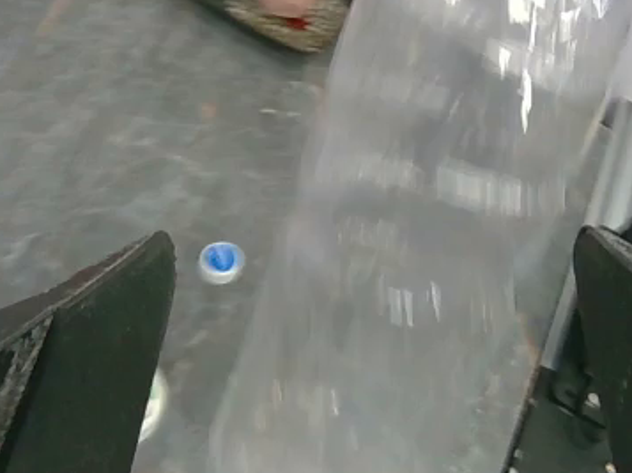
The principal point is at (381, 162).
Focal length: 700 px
Prompt: xyz of the bottle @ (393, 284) relative to the camera, in cm, axes x forward, y right, z down.
Response: 14.9, 0.2, 2.6

